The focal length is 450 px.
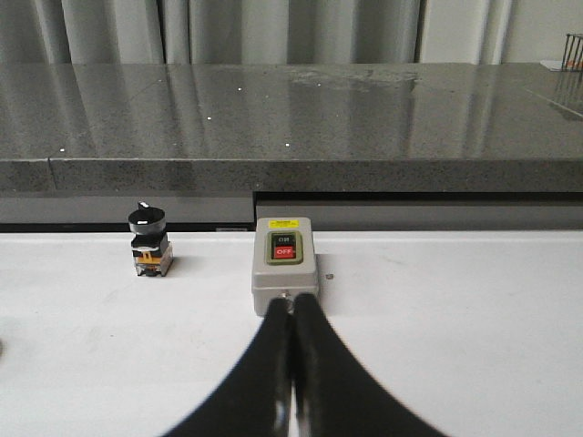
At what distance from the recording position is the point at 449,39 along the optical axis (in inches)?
41.46

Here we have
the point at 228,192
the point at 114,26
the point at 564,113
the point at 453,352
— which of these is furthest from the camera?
the point at 114,26

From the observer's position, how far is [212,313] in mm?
420

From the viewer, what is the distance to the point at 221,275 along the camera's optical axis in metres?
0.47

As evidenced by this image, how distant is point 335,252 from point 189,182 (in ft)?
0.61

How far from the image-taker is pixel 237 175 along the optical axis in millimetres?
515

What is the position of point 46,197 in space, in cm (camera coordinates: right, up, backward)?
(-28.6, 1.3, -53.6)

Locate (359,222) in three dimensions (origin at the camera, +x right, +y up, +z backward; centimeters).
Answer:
(8.9, -1.8, -56.2)

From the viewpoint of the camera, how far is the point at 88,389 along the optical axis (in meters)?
0.34

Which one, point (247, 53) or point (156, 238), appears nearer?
point (156, 238)

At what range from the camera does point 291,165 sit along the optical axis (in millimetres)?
510

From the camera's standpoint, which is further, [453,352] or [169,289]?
[169,289]

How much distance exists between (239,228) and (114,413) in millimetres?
274

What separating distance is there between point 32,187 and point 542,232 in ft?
2.00

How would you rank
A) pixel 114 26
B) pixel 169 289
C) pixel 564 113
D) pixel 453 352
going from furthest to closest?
1. pixel 114 26
2. pixel 564 113
3. pixel 169 289
4. pixel 453 352

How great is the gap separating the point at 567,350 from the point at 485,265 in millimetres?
126

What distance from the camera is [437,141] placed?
0.57m

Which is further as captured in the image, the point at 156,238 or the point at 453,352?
the point at 156,238

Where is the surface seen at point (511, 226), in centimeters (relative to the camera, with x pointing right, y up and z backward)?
(27.8, -2.3, -56.4)

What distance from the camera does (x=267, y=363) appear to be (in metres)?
0.08

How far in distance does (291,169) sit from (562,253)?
0.32 metres

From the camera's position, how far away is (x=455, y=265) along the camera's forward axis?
0.49 meters

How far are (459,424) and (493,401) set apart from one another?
0.124ft
